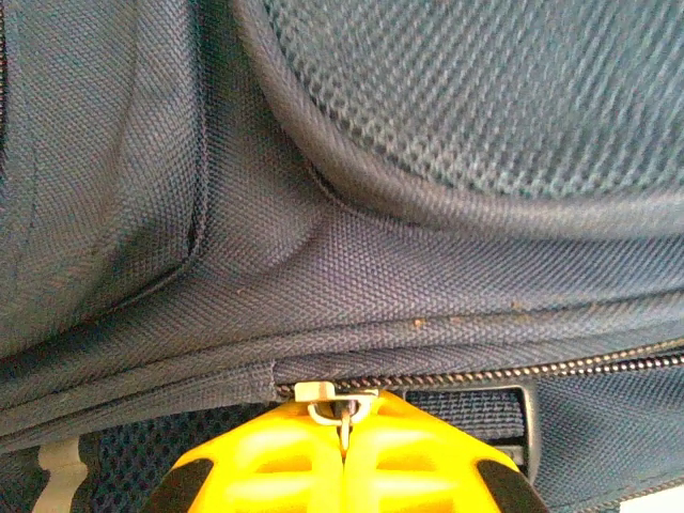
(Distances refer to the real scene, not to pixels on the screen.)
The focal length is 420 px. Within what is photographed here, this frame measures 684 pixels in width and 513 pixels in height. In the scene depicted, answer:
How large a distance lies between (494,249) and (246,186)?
4.9 cm

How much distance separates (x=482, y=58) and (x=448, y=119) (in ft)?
0.04

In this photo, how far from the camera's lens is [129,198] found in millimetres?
81

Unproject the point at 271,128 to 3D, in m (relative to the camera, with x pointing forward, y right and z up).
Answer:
(0.083, -0.013, 0.026)

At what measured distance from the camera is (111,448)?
108 mm

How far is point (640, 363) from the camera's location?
88 millimetres

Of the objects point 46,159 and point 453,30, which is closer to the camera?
point 453,30

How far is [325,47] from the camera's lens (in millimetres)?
70

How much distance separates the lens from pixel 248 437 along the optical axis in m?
0.07

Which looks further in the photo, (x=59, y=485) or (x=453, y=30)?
(x=59, y=485)

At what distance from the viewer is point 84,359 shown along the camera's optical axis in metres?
0.09

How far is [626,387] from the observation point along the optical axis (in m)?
0.10

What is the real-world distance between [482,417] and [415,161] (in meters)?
0.06

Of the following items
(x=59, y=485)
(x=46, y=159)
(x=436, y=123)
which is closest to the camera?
(x=436, y=123)

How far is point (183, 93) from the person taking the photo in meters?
0.08

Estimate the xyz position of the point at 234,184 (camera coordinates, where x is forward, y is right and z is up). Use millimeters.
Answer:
(84, -21, 15)

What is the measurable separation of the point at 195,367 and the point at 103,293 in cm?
2.5

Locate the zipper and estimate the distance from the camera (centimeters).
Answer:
[513, 372], 7.8 centimeters
